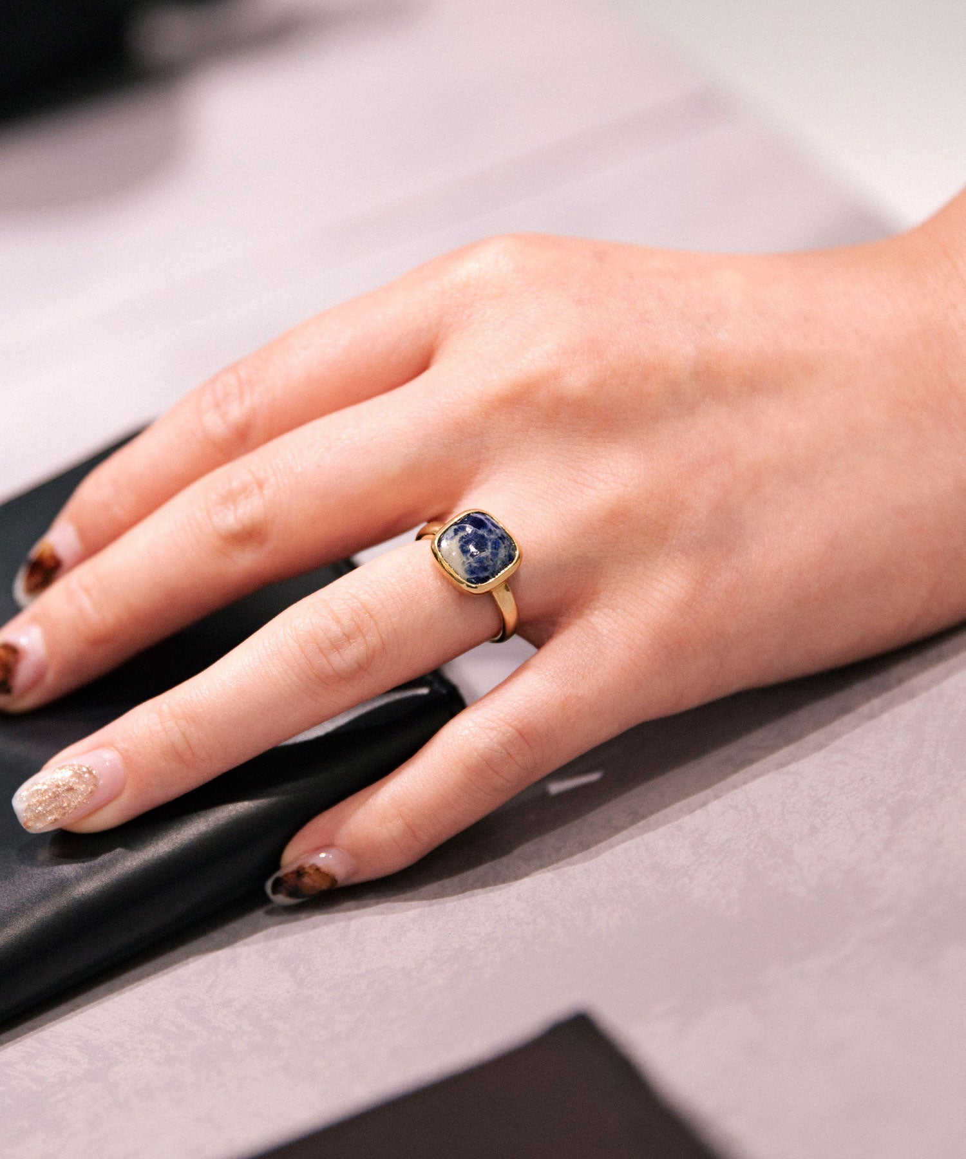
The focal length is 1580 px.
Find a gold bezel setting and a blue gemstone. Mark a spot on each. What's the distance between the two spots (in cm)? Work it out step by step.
Gold bezel setting: pixel (458, 577), depth ≈ 23.0 cm
Blue gemstone: pixel (476, 548), depth ≈ 23.0 cm
Difference across the image ≈ 0.5 cm
Depth difference = 23.0 - 23.0 = 0.0 cm
Total distance = √(difference across the image² + depth difference²) = √(0.5² + 0.0²) = 0.5 cm
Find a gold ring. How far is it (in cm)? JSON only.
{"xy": [478, 560], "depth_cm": 23.0}
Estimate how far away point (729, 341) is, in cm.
25.0
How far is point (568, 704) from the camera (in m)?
0.23
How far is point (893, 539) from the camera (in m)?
0.24
